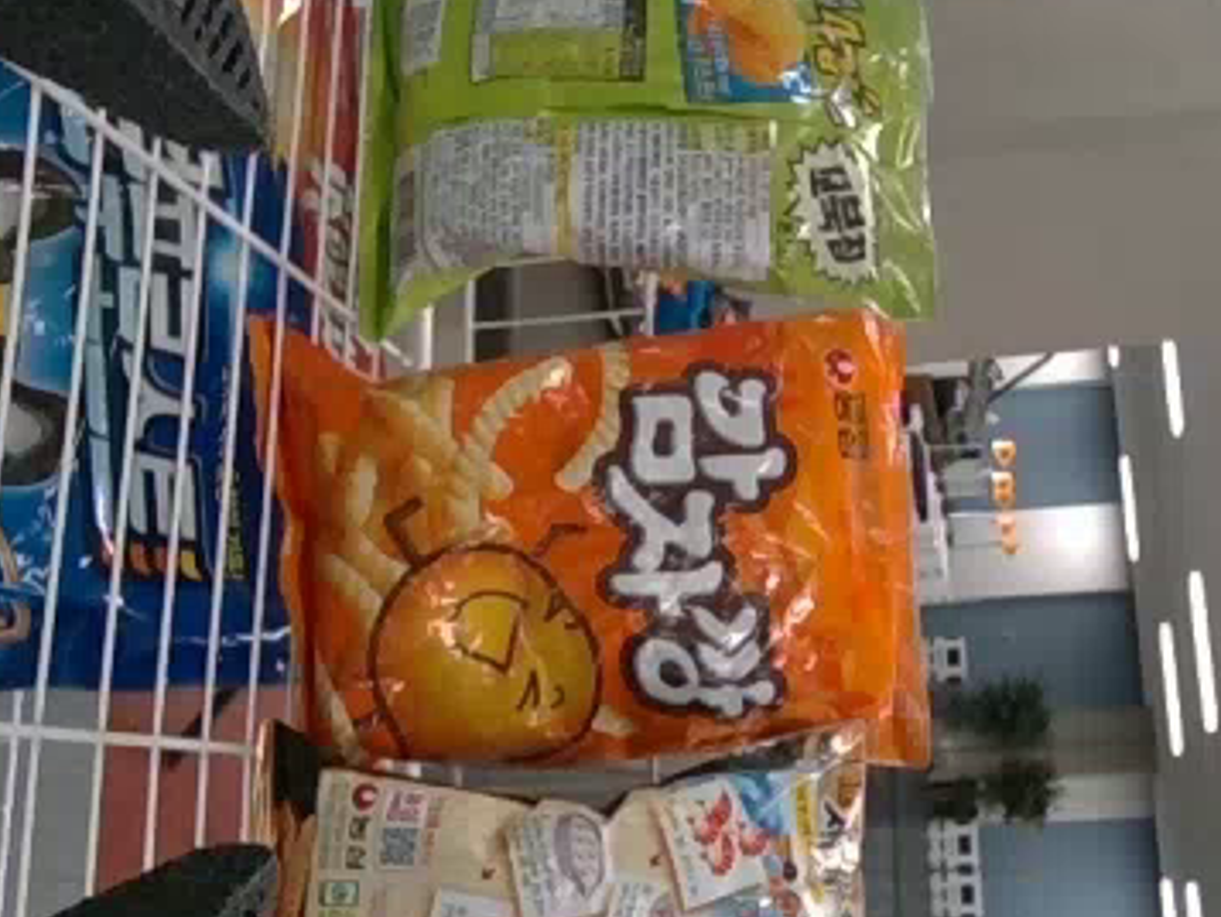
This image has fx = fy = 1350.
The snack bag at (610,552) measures 13.9 centimetres across.
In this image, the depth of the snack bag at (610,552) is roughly 44.7 centimetres.
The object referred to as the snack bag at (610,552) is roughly 21.1 centimetres long.
